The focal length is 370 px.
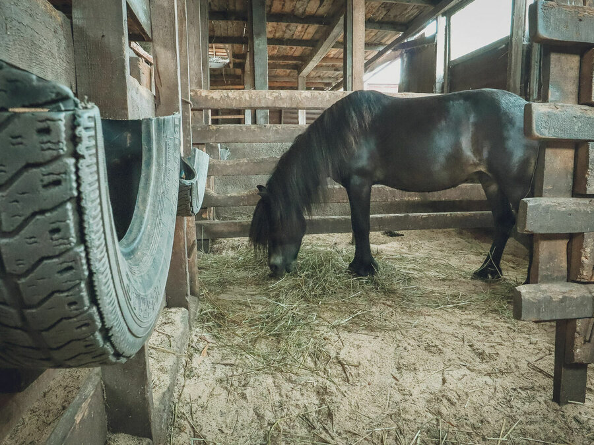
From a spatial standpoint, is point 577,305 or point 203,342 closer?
point 577,305

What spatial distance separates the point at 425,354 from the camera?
5.96 ft

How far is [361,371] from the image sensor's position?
165 cm

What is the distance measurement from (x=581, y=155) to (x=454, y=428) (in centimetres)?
106

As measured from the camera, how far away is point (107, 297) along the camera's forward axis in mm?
464

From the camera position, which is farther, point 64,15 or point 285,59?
point 285,59

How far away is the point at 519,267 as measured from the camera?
3.45 m

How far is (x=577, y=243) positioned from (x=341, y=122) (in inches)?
75.1

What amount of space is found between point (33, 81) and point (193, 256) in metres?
2.01

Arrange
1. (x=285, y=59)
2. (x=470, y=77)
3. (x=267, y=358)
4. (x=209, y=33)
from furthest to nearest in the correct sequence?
(x=285, y=59)
(x=209, y=33)
(x=470, y=77)
(x=267, y=358)

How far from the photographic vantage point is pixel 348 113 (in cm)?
292

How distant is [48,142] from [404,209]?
4038 millimetres

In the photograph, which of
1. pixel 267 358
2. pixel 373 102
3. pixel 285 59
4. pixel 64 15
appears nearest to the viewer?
pixel 64 15

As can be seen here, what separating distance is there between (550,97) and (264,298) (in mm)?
1897

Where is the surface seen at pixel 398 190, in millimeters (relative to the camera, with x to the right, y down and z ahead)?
(1016, -318, 3746)

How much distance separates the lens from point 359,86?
3.81m

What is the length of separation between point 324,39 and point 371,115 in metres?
5.50

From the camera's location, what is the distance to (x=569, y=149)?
1342 mm

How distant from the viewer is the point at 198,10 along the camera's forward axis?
3.59 meters

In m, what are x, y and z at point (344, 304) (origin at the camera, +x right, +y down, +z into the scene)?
(0.32, 0.55, 2.50)

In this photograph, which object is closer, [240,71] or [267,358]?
[267,358]

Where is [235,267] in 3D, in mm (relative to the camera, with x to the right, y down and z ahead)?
(-544, 395, 3287)

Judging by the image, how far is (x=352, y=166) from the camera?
116 inches
